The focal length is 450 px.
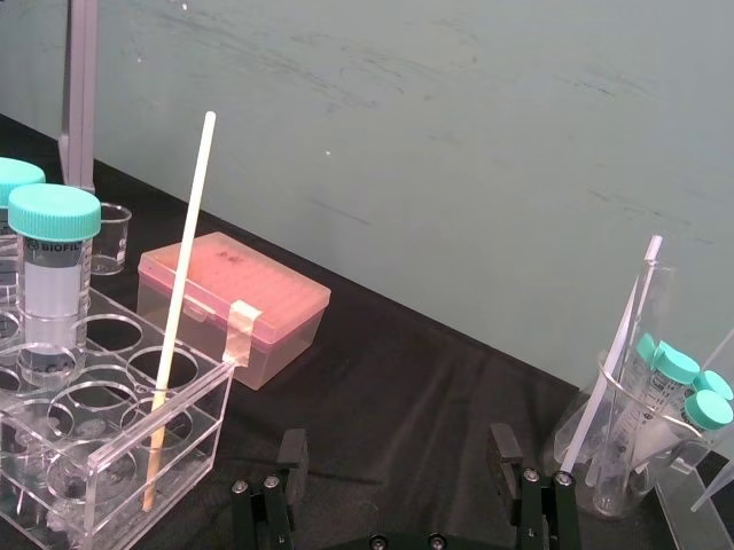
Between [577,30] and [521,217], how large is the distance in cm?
25.8

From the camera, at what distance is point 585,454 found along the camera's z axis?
12.41 inches

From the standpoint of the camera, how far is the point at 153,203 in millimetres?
516

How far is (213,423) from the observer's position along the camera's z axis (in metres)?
0.230

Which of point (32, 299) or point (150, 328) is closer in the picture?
point (32, 299)

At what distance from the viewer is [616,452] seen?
0.990 ft

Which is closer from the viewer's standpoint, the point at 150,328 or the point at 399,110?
the point at 150,328

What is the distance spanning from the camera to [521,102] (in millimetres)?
641

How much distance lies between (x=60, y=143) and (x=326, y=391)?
47.0 cm

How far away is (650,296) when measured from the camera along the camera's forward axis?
0.910 ft

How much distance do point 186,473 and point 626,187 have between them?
25.55 inches

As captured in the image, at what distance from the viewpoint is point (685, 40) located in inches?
22.11

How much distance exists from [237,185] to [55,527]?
2.366 feet

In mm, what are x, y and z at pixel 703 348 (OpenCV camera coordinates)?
(492, 99, 663)

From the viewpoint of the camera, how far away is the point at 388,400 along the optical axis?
350mm

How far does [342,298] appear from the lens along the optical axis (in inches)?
18.33

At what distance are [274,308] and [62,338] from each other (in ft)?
0.425

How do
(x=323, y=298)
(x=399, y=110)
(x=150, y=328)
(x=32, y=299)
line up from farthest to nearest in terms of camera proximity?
(x=399, y=110) → (x=323, y=298) → (x=150, y=328) → (x=32, y=299)

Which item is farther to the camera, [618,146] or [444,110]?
[444,110]

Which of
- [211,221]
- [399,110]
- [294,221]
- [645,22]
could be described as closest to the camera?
[211,221]

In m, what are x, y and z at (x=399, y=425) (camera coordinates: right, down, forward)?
(0.021, 0.105, 0.330)

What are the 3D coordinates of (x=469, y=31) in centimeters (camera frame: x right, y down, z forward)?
(13.9, -35.5, 63.3)

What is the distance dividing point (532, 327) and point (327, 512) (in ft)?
1.872
